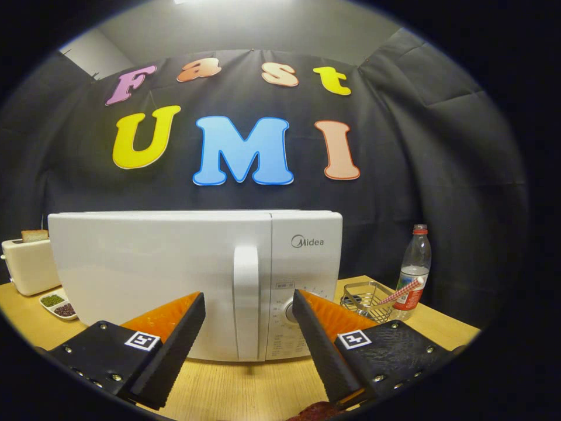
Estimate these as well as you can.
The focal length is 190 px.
**I'd like the distance from the camera to the white microwave at (152, 263). Use a full sentence.**
The white microwave at (152, 263) appears at a camera distance of 14.2 cm.

**Can you tell if point (333, 216) is closer to the camera than point (250, 265)?**
no

**Point (301, 121) is how far from the camera? Use a full sentence.**
Point (301, 121) is at a depth of 65.9 cm.

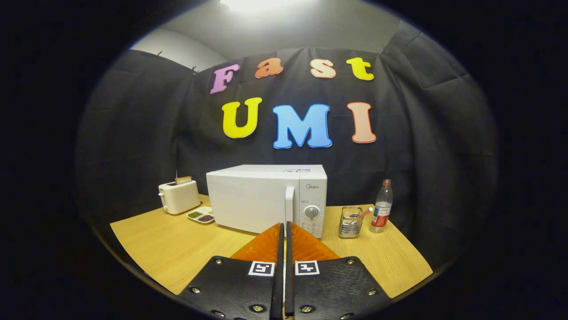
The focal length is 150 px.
**I'd like the distance from the camera to the dial at (312, 212). Use a full sentence.**
The dial at (312, 212) appears at a camera distance of 36.3 cm.

**Can you tell if point (339, 174) is closer to the camera than the microwave at (266, 200)?**
no

**The basket at (350, 222) is how far from the camera? Use a full sentence.**
The basket at (350, 222) is at a depth of 37.7 cm.

